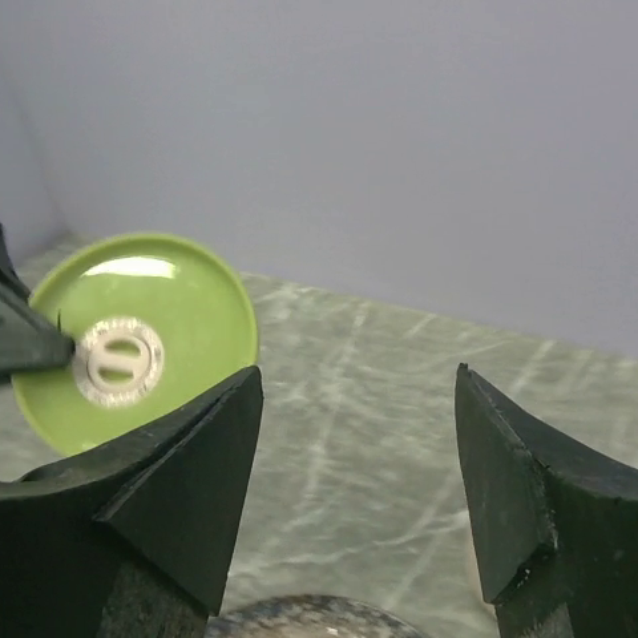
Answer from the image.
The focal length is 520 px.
Does the large speckled grey plate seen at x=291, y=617 lie closer than 60 centimetres to the tips of the claw? Write 1 for yes and 0 for no.
1

